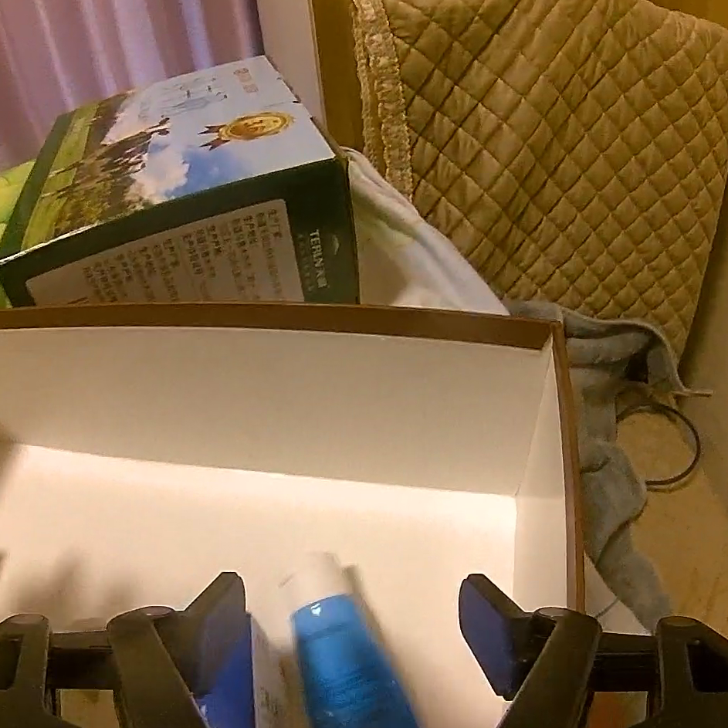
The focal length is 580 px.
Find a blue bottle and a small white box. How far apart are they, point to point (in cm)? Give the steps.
Blue bottle: pixel (355, 699), depth: about 21.1 cm
Small white box: pixel (137, 452), depth: about 31.6 cm
Difference in the image plane: about 15.7 cm
Depth difference = 31.6 - 21.1 = 10.5 cm
Total distance = sqrt(difference in the image plane^2 + depth difference^2) = sqrt(15.7^2 + 10.5^2) = 18.9 cm
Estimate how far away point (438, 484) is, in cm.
28.8
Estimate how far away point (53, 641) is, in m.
0.082
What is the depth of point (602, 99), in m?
0.436
